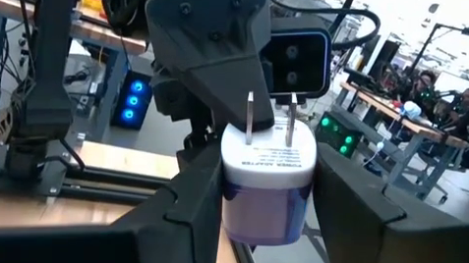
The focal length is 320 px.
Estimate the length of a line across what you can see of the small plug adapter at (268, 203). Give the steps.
Actual size ≈ 3.8 cm
Endpoints: (268, 129), (268, 245)
Size in the image = 245 - 129 = 116 px
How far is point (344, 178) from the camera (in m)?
0.078
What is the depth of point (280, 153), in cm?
9.8
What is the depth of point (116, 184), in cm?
59.8
